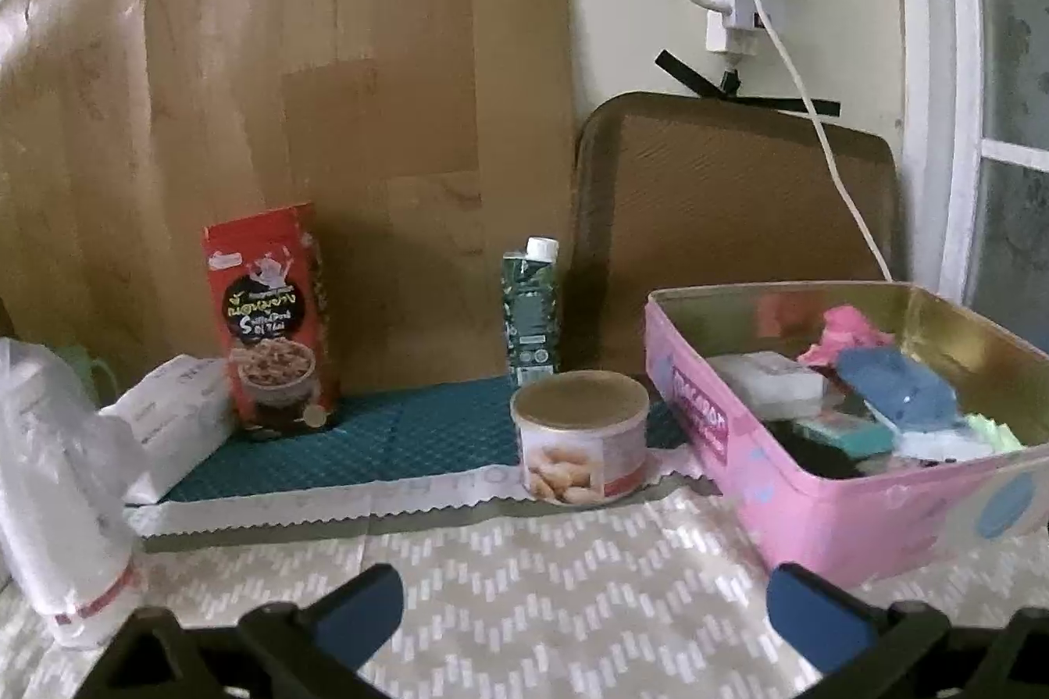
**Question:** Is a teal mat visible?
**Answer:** Yes

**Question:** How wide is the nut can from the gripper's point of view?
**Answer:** 7.3 cm

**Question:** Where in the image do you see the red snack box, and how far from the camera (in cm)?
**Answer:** (x=270, y=319), 39.0 cm

